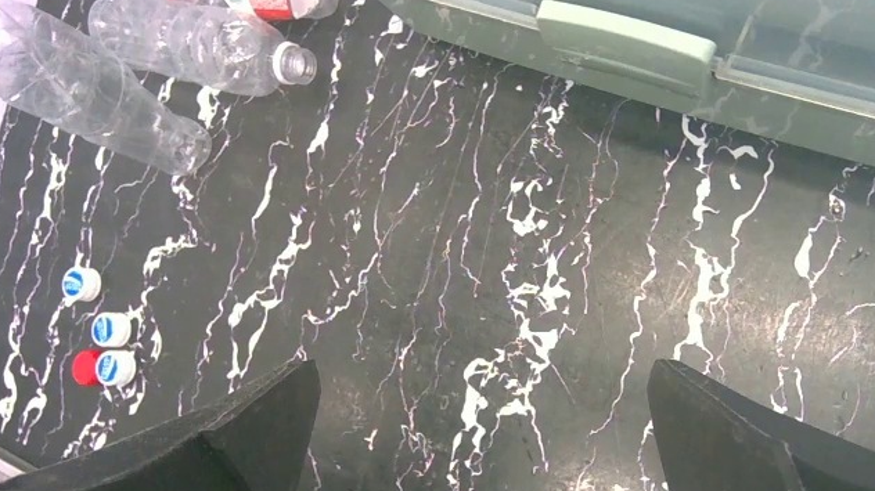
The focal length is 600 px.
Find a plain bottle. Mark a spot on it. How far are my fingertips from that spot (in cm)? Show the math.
Where the fingertips would meet: pixel (482, 370), depth ≈ 14.9 cm
Plain bottle: pixel (50, 69), depth ≈ 38.6 cm
Forward = object depth - fingertip depth = 38.6 - 14.9 = 23.7 cm
Right of the fingertips ≈ -28.4 cm
Down from the fingertips ≈ -16.5 cm
Straight-line distance = sqrt(forward^2 + right^2 + down^2) = sqrt(23.7^2 + (-28.4)^2 + (-16.5)^2) = 40.5 cm
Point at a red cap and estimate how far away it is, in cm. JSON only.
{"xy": [86, 357], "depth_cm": 53.4}
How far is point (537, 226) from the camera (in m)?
0.427
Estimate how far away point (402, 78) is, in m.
0.472
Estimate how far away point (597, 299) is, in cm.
40.9
